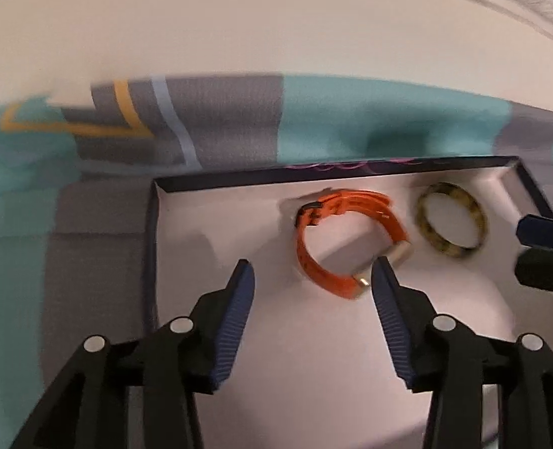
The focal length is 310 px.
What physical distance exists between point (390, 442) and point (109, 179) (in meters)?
0.249

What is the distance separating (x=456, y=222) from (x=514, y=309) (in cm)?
8.2

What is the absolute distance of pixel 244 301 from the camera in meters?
0.108

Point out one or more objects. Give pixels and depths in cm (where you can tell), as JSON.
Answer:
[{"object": "mottled bangle", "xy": [453, 222]}, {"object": "orange watch", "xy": [340, 245], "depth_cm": 18.3}, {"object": "white tray", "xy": [360, 382], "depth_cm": 14.2}]

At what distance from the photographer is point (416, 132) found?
0.247m

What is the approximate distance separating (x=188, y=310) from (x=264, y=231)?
6.4 centimetres

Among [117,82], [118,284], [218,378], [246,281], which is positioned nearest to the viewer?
[218,378]

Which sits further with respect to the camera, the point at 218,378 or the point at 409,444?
the point at 409,444

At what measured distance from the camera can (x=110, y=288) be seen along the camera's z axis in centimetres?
15.4

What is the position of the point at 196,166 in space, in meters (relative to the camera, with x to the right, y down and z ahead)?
(-0.064, -0.045, 0.236)

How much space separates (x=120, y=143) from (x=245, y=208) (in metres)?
0.118

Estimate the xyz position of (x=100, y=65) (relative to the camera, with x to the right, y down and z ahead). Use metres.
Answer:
(-0.132, -0.108, 0.174)

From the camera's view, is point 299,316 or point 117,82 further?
point 117,82

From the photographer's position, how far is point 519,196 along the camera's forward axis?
215mm

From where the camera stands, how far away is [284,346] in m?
0.150

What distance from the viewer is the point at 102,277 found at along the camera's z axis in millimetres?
156

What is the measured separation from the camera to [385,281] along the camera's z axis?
0.101 meters

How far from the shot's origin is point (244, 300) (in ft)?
0.355
